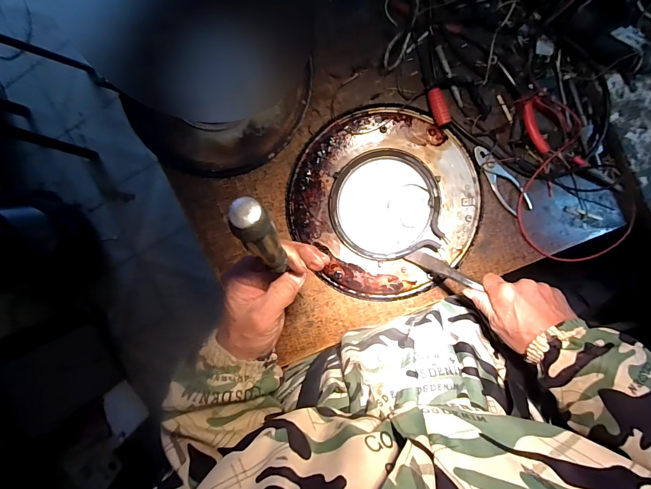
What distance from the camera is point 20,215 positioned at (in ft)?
3.54

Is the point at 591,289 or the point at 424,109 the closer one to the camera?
the point at 424,109

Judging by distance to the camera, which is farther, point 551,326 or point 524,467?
point 551,326

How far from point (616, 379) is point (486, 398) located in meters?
0.12

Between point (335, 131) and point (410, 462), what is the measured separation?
1.450ft

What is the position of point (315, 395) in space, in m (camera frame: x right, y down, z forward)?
(-0.013, 0.186, 0.412)

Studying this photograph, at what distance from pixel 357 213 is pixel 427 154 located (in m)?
0.14

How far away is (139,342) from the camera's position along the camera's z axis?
4.618 ft

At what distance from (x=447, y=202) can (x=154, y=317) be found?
1364 millimetres

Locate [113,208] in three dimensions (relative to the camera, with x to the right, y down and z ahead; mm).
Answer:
(-851, -145, 1344)

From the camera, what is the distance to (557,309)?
391 mm

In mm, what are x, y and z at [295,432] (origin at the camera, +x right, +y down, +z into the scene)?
(-23, 148, 264)

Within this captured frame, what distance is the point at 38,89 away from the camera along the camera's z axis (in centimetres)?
125.3

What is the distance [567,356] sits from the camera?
1.129 ft

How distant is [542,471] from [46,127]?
172.4 centimetres

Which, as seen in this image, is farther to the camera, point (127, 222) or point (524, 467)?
point (127, 222)

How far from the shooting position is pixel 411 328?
0.44 metres

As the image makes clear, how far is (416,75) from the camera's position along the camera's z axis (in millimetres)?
514

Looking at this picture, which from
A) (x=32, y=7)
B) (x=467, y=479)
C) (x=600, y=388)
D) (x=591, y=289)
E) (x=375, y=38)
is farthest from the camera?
(x=32, y=7)

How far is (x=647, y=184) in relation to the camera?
19.09 inches

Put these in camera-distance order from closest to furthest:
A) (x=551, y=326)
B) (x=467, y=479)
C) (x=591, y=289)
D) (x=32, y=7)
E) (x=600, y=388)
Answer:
(x=467, y=479)
(x=600, y=388)
(x=551, y=326)
(x=591, y=289)
(x=32, y=7)

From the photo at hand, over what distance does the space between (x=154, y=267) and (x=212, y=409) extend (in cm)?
127.6

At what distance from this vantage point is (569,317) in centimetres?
38.7
